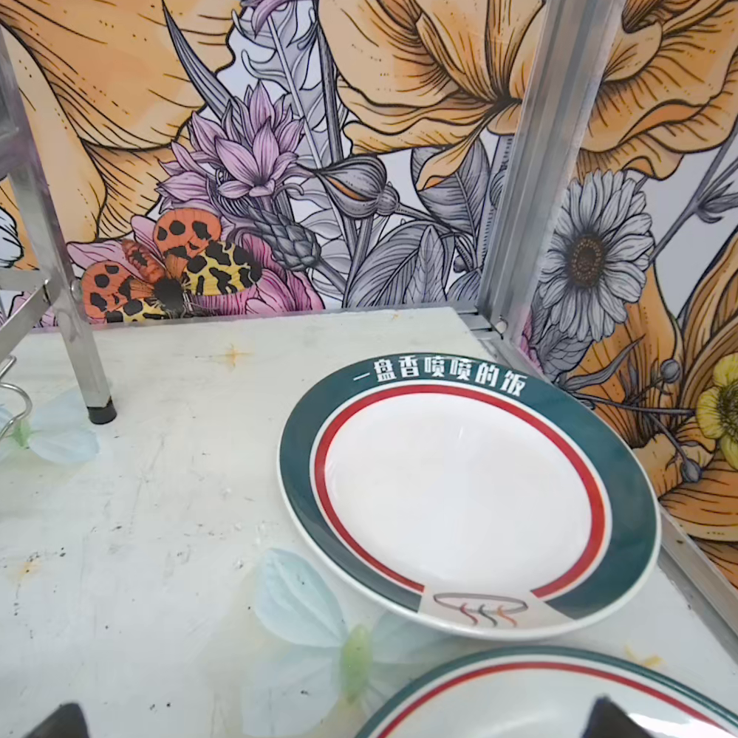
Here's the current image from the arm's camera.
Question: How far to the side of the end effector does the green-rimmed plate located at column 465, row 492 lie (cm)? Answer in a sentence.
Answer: The left/right gap between the gripper fingers and the green-rimmed plate located at column 465, row 492 measures 7.2 cm to the right.

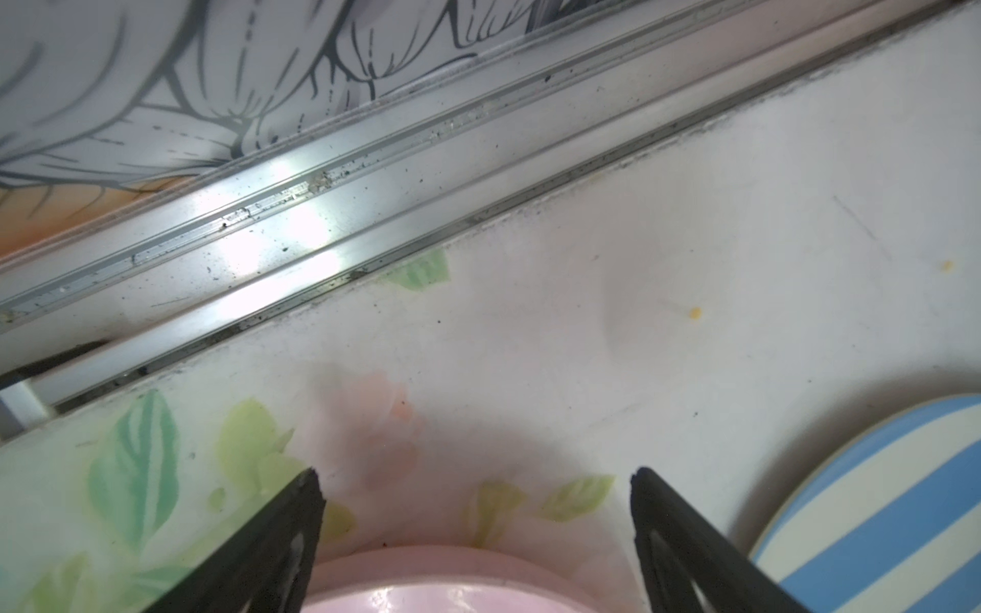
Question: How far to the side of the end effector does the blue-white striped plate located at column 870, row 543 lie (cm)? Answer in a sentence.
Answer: The left/right gap between the gripper fingers and the blue-white striped plate located at column 870, row 543 measures 17.7 cm to the right.

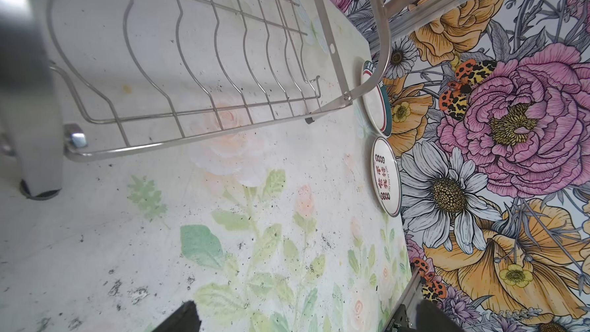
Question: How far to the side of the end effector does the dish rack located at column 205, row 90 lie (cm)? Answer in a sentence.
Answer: The left/right gap between the gripper fingers and the dish rack located at column 205, row 90 measures 10.8 cm to the left.

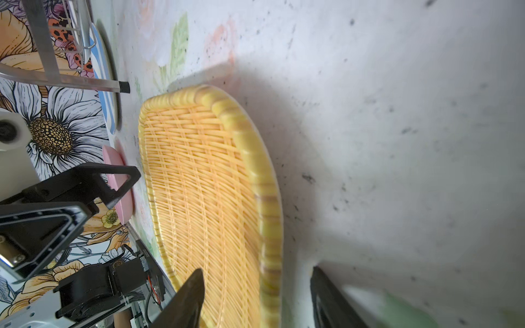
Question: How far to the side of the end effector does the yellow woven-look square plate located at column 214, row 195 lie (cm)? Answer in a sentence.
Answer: The left/right gap between the gripper fingers and the yellow woven-look square plate located at column 214, row 195 measures 3.3 cm to the left.

